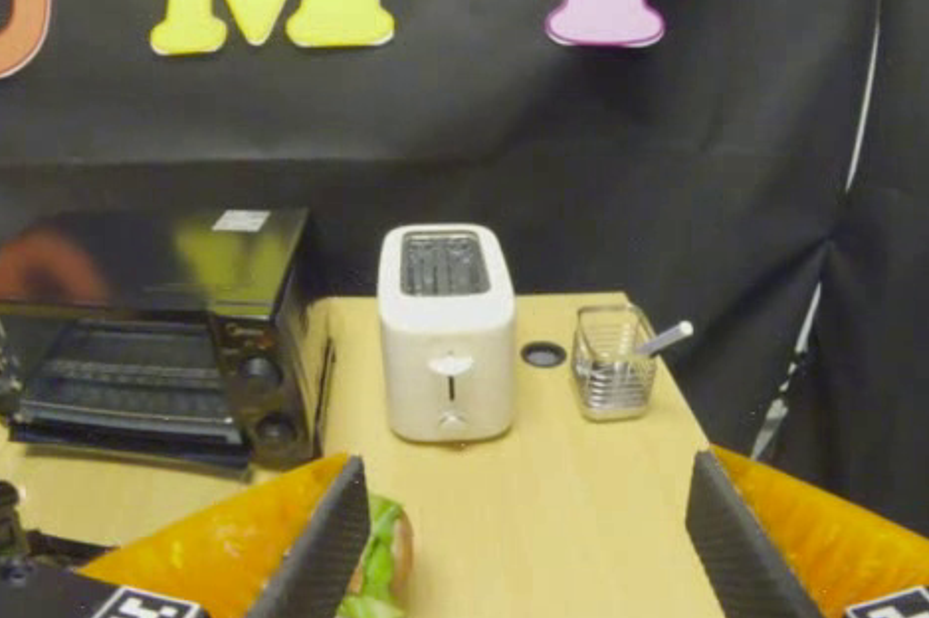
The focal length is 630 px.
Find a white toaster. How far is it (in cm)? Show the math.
Location: (444, 296)
Edges: (382, 334), (514, 331)
Size in pixels = sqrt((514 - 382)**2 + (334 - 331)**2) = 132 px
Actual size ~ 11.2 cm
Depth = focal length * actual size / size in pixels = 630 * 11.2 / 132 = 53.5 cm
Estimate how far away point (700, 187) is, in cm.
90.9
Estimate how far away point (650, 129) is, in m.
0.872
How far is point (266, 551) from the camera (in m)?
0.093
